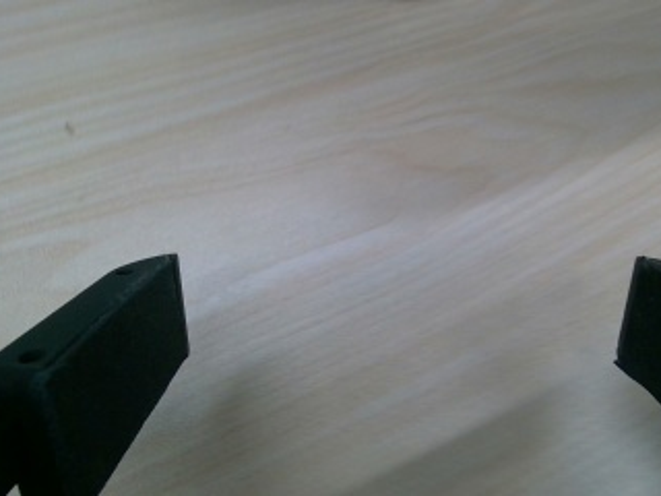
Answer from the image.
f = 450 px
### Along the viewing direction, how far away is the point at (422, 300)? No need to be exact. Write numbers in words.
Twelve centimetres

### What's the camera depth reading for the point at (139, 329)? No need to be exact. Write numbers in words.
Eight centimetres

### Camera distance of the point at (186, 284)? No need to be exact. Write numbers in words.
Twelve centimetres

